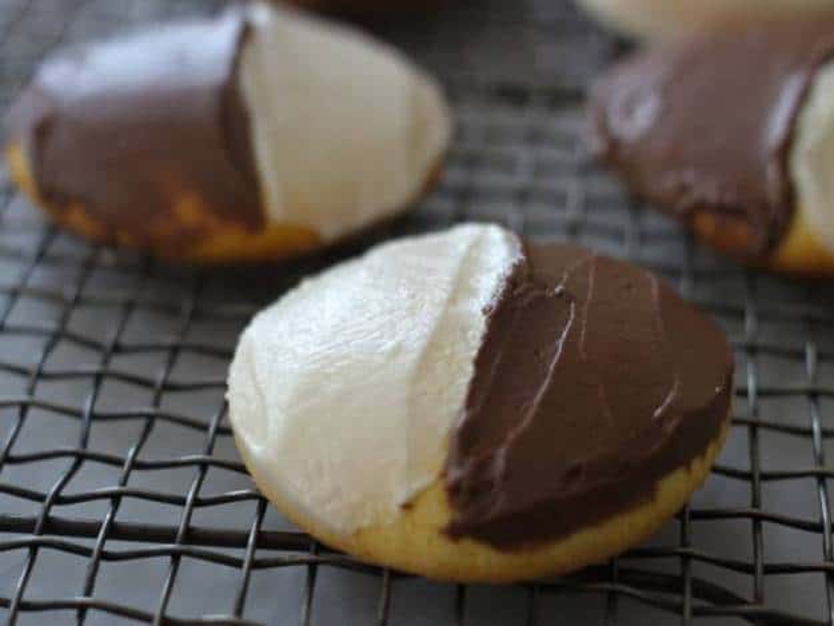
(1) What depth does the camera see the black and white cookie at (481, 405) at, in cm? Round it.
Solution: ~23cm
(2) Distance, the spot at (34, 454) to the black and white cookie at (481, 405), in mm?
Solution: ~74mm
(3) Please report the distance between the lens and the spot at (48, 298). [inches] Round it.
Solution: ~12in
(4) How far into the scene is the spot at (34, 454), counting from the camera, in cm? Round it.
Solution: ~26cm
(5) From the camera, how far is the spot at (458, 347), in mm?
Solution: ~233mm
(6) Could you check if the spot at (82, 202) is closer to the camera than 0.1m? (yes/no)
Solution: no
